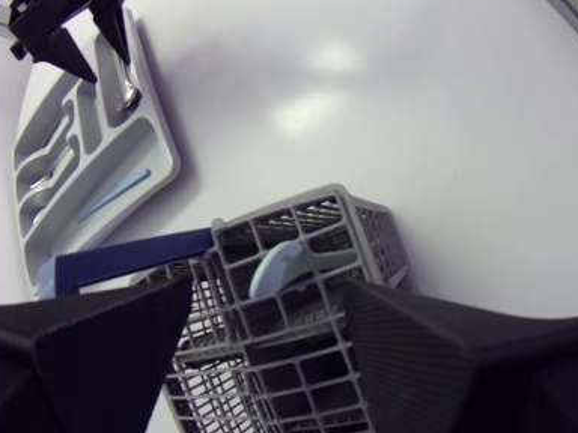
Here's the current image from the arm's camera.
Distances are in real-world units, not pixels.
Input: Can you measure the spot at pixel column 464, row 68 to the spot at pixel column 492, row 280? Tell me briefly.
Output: Just about 6.2 in.
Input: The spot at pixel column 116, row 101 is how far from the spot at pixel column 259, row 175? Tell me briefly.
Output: Looks like 8.9 in.
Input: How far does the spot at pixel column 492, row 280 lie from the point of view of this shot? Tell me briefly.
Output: It's 8.2 in away.
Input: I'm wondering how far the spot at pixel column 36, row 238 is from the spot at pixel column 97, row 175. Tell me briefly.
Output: About 7.2 in apart.
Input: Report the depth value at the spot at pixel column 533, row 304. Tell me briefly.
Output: I'd estimate 7.6 in.
